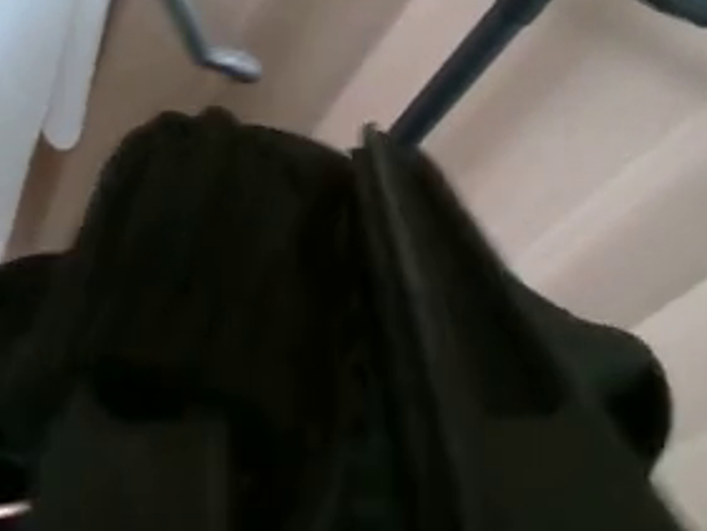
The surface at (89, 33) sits 67.5 cm from the camera.
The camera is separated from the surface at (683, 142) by 73.4 cm.
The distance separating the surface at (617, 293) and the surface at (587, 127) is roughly 22.0 cm.
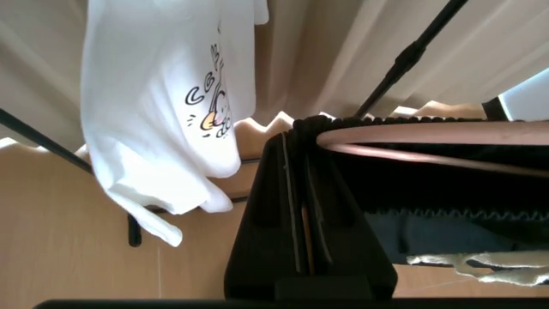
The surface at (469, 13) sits 76.0 cm from the camera.
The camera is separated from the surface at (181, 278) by 106.7 cm.
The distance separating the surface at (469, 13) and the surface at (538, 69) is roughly 70.7 cm.
